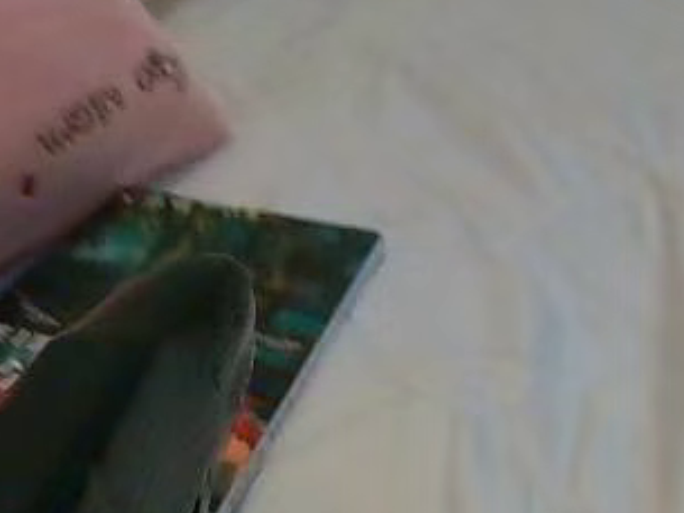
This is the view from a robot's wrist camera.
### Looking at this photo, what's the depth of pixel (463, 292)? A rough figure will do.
16 inches

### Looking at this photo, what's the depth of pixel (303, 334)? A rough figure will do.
15 inches

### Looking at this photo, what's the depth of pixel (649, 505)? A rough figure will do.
12 inches

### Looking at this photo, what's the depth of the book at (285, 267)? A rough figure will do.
17 inches

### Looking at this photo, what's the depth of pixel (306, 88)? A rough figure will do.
26 inches

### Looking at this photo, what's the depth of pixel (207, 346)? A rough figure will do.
4 inches

